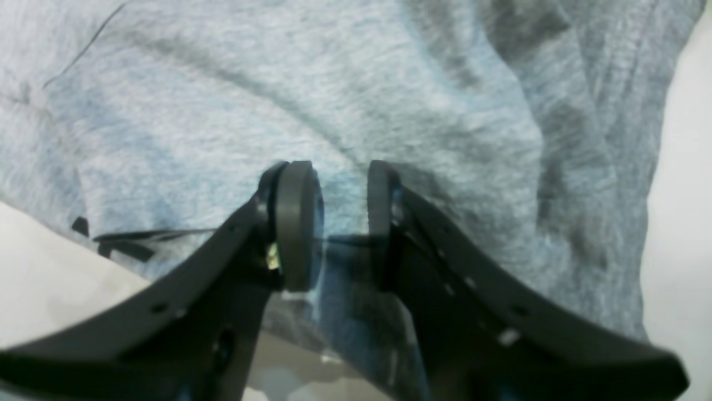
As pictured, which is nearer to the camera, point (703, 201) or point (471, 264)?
point (471, 264)

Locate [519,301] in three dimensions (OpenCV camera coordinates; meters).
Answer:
(0.031, 0.019, 0.057)

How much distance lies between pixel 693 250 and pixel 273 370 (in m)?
0.153

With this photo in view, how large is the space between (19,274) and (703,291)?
265 mm

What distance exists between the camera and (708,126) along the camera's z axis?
95 millimetres

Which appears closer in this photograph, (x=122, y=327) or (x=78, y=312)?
(x=122, y=327)

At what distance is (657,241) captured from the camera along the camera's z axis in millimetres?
100

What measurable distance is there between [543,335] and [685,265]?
0.093 metres

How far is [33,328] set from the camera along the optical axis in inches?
5.20

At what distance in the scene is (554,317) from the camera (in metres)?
0.053

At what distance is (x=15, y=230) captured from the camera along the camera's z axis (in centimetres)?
13.0

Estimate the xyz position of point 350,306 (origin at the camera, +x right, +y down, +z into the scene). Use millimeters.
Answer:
(-1, 36, 105)

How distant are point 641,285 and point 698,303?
22 millimetres

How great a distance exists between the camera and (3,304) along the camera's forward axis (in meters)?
0.133

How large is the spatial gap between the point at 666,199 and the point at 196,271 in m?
0.142

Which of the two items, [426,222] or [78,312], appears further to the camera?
[78,312]

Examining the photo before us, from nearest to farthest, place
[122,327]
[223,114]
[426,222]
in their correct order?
[122,327] < [426,222] < [223,114]

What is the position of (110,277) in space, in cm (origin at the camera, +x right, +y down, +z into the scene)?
(-9.8, 3.1, 12.2)

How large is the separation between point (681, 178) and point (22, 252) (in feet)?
0.838

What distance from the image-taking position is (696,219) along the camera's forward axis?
0.097m

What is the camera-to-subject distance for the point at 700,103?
0.313 ft

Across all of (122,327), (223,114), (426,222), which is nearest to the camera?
(122,327)

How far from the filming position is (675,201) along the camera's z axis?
0.098m
